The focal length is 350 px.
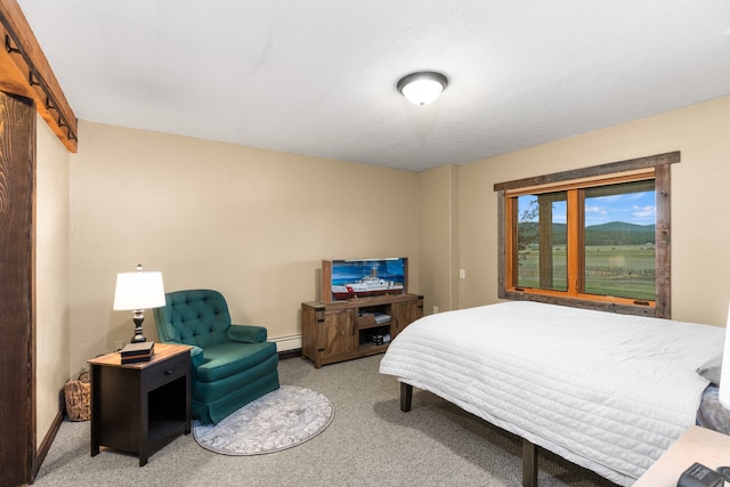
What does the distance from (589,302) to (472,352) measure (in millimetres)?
2099

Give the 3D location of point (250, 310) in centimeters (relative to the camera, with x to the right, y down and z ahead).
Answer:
(-130, 76, 400)

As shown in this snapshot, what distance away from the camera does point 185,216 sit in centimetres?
364

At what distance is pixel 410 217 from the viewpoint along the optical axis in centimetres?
533

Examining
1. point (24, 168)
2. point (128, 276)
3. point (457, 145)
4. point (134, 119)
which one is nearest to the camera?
point (24, 168)

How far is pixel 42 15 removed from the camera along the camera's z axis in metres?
1.75

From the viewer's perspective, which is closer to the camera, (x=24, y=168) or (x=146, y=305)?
(x=24, y=168)

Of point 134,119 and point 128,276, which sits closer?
point 128,276

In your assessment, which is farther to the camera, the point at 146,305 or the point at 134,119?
the point at 134,119

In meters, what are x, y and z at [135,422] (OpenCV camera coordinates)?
(-1.44, 1.12, 2.21)

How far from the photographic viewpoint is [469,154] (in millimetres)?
4348

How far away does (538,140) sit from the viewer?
379cm

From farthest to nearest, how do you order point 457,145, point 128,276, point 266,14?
point 457,145
point 128,276
point 266,14

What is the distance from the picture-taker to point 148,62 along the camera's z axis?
7.16 ft

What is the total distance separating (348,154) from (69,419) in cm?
363

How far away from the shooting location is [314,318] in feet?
13.1

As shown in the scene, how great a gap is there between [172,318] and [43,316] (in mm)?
846

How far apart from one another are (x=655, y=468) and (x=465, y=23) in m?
1.98

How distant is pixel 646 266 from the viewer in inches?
129

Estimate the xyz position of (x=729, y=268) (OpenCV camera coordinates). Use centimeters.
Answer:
(281, 19, 272)

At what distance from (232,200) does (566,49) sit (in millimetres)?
3283

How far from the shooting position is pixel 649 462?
4.77 feet

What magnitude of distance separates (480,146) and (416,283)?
2.25 meters
